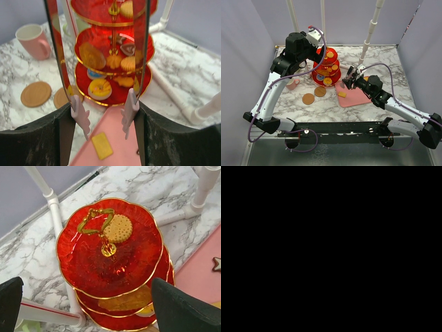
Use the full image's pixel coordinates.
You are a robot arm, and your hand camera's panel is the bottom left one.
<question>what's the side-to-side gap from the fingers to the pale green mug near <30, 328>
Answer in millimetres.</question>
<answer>140 millimetres left</answer>
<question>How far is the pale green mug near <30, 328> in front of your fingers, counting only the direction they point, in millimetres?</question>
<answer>104 millimetres</answer>
